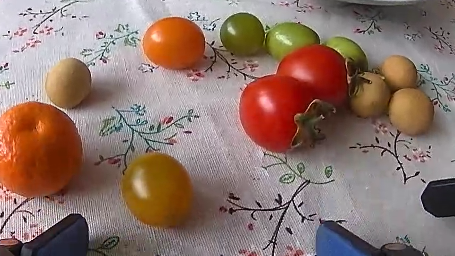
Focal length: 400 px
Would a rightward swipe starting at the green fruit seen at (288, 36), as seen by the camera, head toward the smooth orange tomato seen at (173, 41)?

No.

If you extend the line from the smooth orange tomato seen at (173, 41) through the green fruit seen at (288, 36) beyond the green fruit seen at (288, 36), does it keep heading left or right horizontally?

Right.

